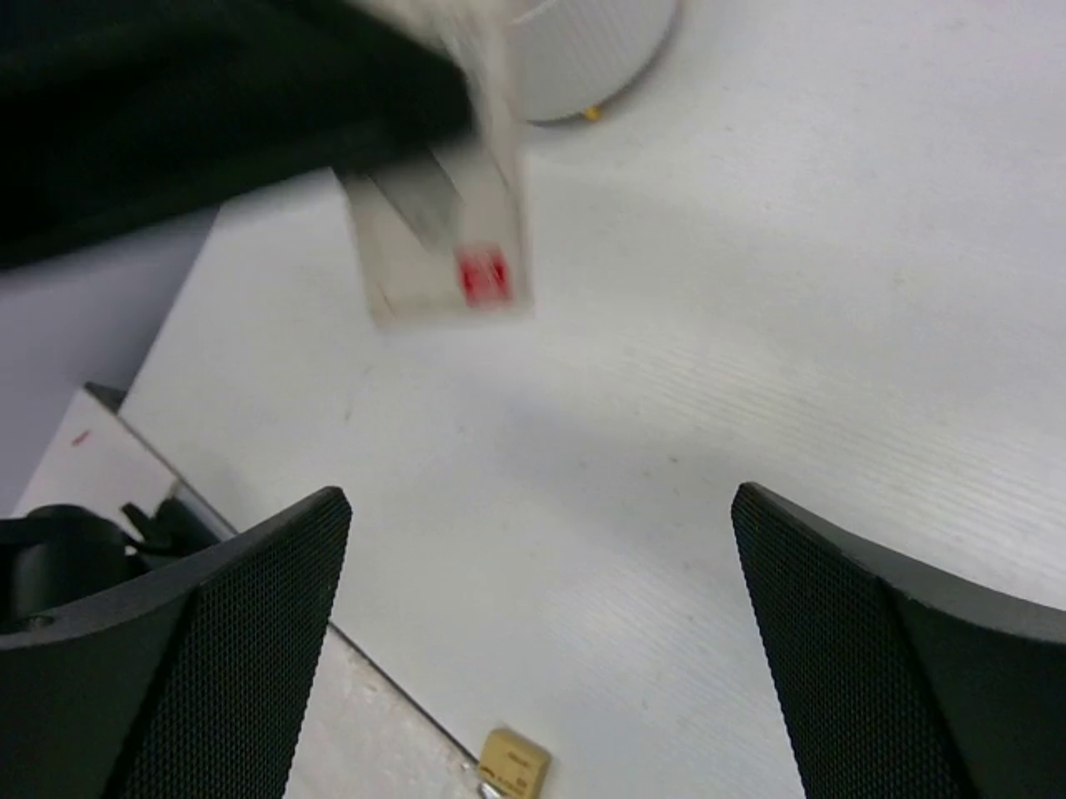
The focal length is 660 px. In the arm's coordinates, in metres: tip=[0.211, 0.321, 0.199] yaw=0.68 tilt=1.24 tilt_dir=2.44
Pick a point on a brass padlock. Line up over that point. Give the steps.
Brass padlock: at (513, 761)
Going straight down, the gripper lands at: (742, 556)
Gap right in the picture ≈ -0.117 m
Gap up in the picture ≈ -0.094 m
Picture right, in the arm's axes = (cos(yaw), sin(yaw)) = (cos(0.68), sin(0.68)) = (0.778, 0.629)
Picture up, in the arm's axes = (-sin(yaw), cos(yaw)) = (-0.629, 0.778)
Move = gap right * picture right + gap up * picture up = -0.117 * (0.778, 0.629) + (-0.094) * (-0.629, 0.778) = (-0.032, -0.147) m
Target = tip + move = (0.211, 0.321) + (-0.032, -0.147) = (0.179, 0.174) m
Distance to move = sqrt((-0.032)^2 + (-0.147)^2) = 0.150 m
Lined up to begin with (within 0.02 m)? 0.150 >= 0.02, so no
